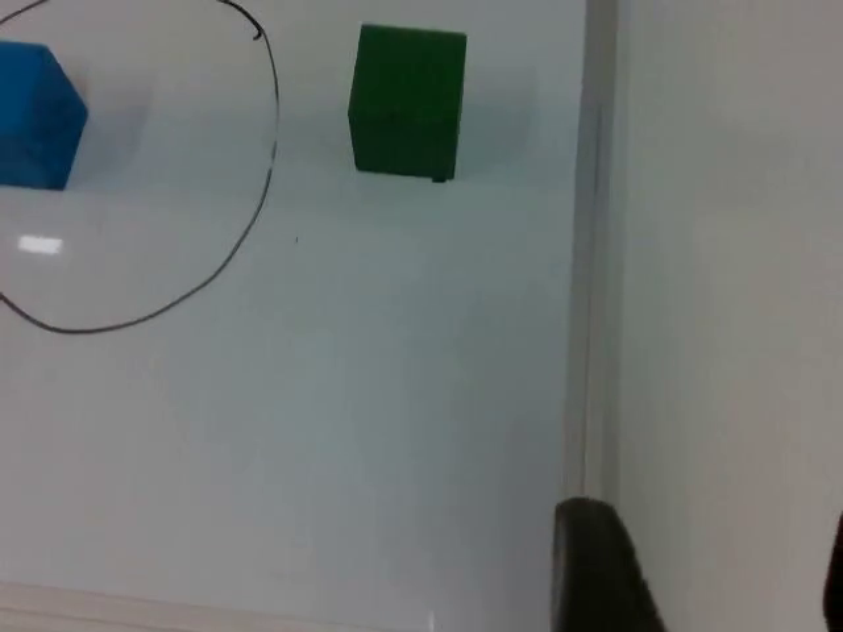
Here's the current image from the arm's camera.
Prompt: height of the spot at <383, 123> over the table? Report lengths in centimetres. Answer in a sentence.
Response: It's 4.4 cm up.

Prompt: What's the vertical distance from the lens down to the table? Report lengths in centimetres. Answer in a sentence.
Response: The camera is at 35.2 cm.

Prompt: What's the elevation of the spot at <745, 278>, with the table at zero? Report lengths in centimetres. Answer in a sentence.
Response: It's 0.0 cm up.

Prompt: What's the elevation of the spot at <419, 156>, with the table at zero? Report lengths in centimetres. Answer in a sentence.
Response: It's 1.9 cm up.

